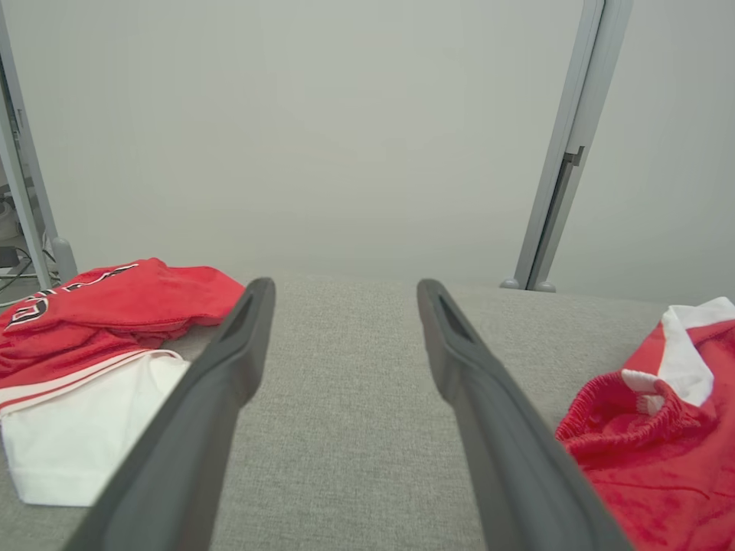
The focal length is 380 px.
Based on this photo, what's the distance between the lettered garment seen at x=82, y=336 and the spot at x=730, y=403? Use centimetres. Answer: 42.8 cm.
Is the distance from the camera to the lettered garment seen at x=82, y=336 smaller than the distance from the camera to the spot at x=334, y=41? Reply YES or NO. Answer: YES.
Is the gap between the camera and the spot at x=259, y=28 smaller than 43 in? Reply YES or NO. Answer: YES.
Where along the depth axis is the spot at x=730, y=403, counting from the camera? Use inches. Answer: 8.9 in.
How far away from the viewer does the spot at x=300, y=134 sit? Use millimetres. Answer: 649 mm.
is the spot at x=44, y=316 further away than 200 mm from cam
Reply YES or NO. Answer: YES.
